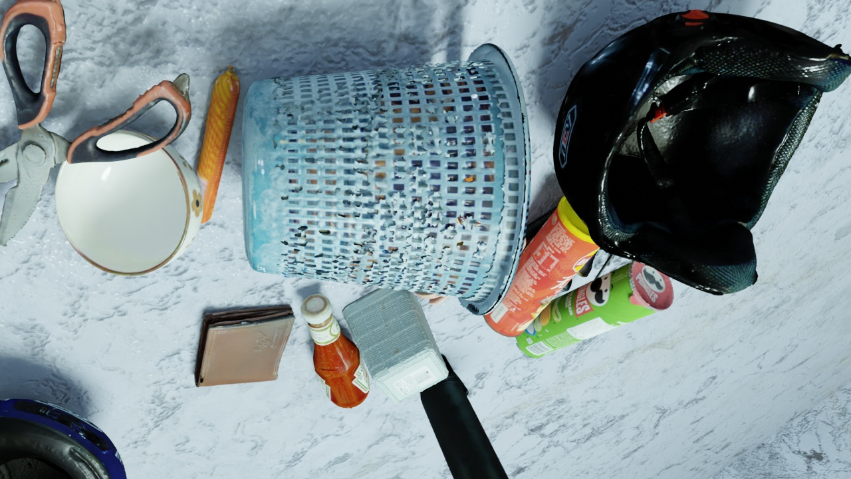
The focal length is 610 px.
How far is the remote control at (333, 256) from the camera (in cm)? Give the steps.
Edge pixels: (281, 243), (401, 253)
True size across the view: about 13.0 cm
Size in pixels = sqrt((401 - 281)^2 + (253 - 243)^2) = 120 px
Distance = focal length * true size / size in pixels = 610 * 13.0 / 120 = 66.1 cm
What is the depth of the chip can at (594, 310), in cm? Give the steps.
Edge pixels: (516, 338), (669, 279)
True size across the view: about 22.1 cm
Size in pixels = sqrt((669 - 516)^2 + (338 - 279)^2) = 164 px
Distance = focal length * true size / size in pixels = 610 * 22.1 / 164 = 82.2 cm
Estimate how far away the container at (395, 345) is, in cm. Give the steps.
Edge pixels: (372, 291), (420, 392)
True size across the view: about 13.7 cm
Size in pixels = sqrt((420 - 372)^2 + (392 - 291)^2) = 112 px
Distance = focal length * true size / size in pixels = 610 * 13.7 / 112 = 74.6 cm
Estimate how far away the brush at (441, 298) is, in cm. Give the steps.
Edge pixels: (425, 299), (528, 241)
True size across the view: about 14.0 cm
Size in pixels = sqrt((528 - 425)^2 + (299 - 241)^2) = 118 px
Distance = focal length * true size / size in pixels = 610 * 14.0 / 118 = 72.4 cm
